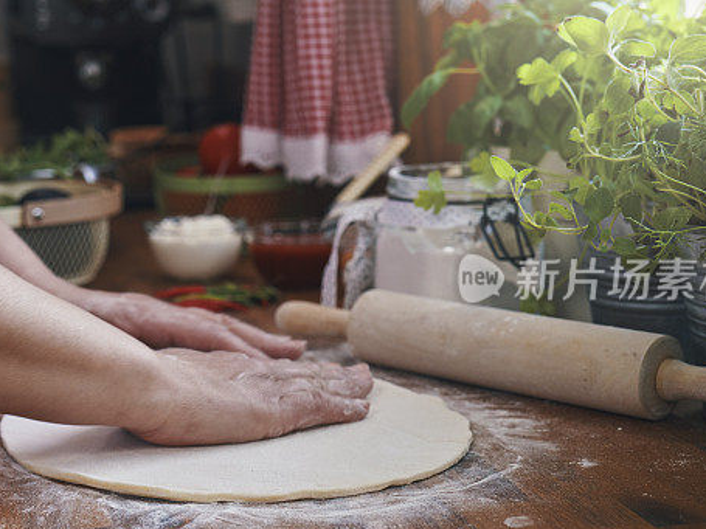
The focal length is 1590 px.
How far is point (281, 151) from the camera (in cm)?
177.4
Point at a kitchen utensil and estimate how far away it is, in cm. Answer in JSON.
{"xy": [371, 171], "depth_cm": 151.9}
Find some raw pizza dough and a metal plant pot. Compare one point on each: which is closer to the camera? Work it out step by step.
Raw pizza dough: at (256, 464), depth: about 104.4 cm
Metal plant pot: at (635, 304), depth: about 115.2 cm
Compare the depths: 104.4 < 115.2
Closer: raw pizza dough
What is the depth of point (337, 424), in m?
1.117
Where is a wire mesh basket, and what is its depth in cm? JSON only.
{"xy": [61, 221], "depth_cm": 150.3}
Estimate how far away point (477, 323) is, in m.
1.175
